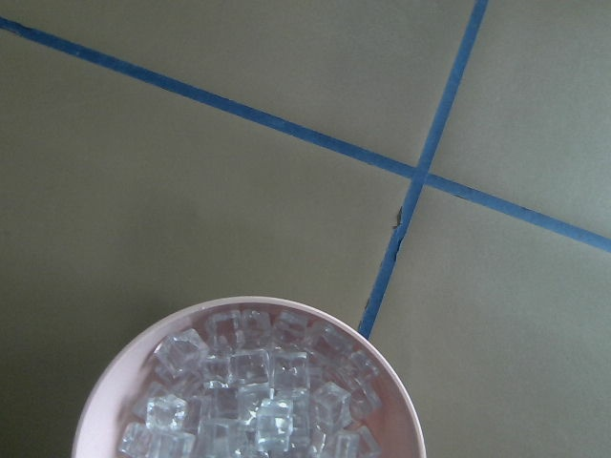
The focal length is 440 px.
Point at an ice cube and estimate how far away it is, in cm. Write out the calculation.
Position in the image: (181, 350)
Edges: (164, 366), (200, 338)
Size in pixels = sqrt((200 - 164)^2 + (366 - 338)^2) = 46 px
True size: about 3.1 cm
Distance from the camera = focal length * true size / size in pixels = 440 * 3.1 / 46 = 29.7 cm
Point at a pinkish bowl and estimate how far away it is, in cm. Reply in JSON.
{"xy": [393, 425], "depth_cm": 28.9}
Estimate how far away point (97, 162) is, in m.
0.35
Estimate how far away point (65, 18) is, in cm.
35.5
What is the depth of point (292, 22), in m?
0.36
